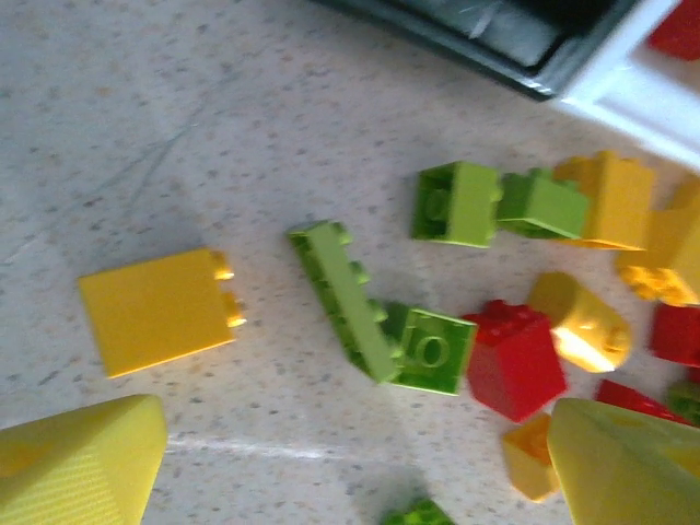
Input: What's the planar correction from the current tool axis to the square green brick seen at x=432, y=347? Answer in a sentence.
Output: Move the gripper 3.2 cm right and 4.0 cm down.
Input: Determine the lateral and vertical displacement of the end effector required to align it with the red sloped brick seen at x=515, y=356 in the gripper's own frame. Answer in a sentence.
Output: The in-plane displacement from the gripper axis to the red sloped brick seen at x=515, y=356 amounts to 6.7 cm right and 4.3 cm down.
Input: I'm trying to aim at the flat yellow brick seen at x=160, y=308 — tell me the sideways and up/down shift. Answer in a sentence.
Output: It needs 6.0 cm left and 0.1 cm up.
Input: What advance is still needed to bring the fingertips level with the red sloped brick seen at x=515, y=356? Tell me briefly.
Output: Looks like 7.4 cm.
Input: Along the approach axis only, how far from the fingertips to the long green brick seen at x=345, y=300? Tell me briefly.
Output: 6.0 cm forward.
